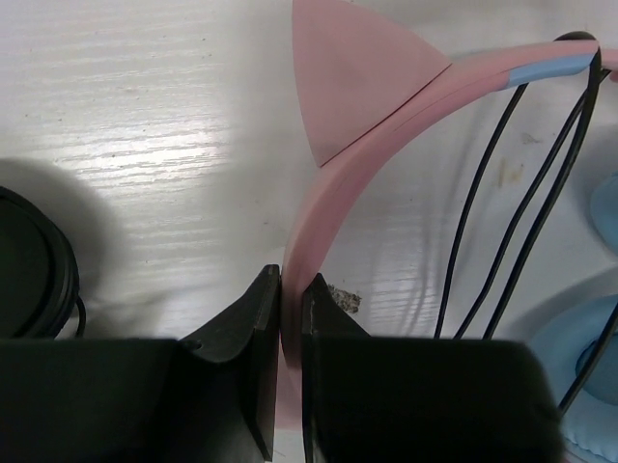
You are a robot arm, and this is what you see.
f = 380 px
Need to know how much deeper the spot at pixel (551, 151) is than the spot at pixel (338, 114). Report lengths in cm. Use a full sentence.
Seen from the camera, the spot at pixel (551, 151) lies further off than the spot at pixel (338, 114) by about 5.7 centimeters.
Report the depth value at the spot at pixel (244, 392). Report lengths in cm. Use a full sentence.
The estimated depth of the spot at pixel (244, 392) from the camera is 7.3 centimeters.
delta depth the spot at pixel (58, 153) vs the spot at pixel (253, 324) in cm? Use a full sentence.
The camera's distance to the spot at pixel (58, 153) is greater than its distance to the spot at pixel (253, 324) by 5.5 centimeters.
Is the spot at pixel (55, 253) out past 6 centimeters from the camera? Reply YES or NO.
YES.
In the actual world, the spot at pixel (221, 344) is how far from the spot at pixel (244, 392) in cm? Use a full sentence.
A string stretched from the spot at pixel (221, 344) to the spot at pixel (244, 392) would measure 1.1 centimeters.
